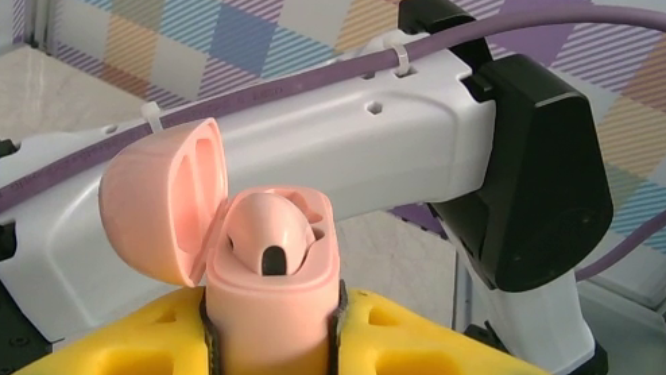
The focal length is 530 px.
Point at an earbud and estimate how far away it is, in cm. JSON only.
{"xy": [271, 236], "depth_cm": 7.6}
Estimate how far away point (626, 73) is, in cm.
63.5
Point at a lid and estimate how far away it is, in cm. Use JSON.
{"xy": [163, 189], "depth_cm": 8.1}
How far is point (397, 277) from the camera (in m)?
0.633
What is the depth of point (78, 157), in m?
0.183
